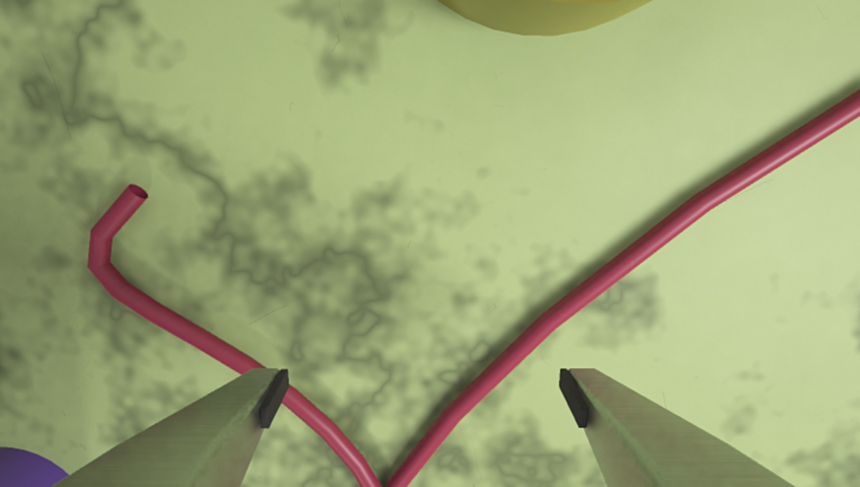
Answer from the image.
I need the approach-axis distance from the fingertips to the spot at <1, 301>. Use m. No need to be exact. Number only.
0.04
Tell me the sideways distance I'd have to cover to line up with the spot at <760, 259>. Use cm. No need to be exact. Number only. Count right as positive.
10
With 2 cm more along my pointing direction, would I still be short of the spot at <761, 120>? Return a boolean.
true
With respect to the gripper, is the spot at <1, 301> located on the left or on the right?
left
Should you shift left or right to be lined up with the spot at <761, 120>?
right
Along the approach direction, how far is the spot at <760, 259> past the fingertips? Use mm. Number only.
33
